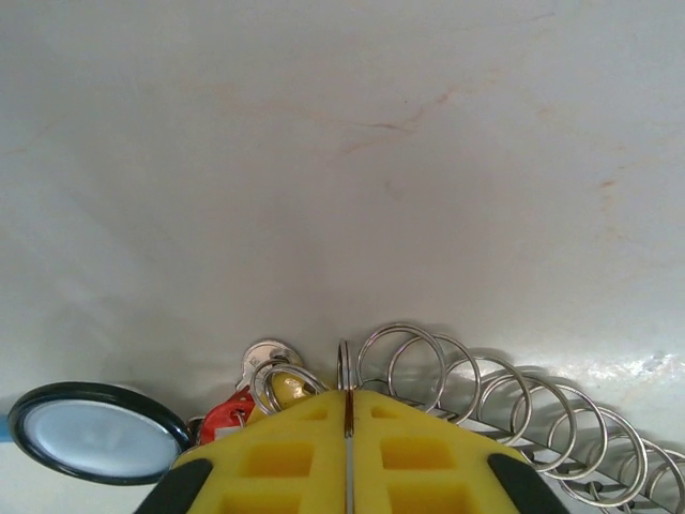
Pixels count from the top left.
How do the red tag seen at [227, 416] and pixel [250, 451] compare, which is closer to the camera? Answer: pixel [250, 451]
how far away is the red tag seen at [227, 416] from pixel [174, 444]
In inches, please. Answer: 0.6
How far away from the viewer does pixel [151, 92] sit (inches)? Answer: 4.1
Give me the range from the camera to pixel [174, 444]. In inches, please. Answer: 4.4
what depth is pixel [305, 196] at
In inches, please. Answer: 4.1
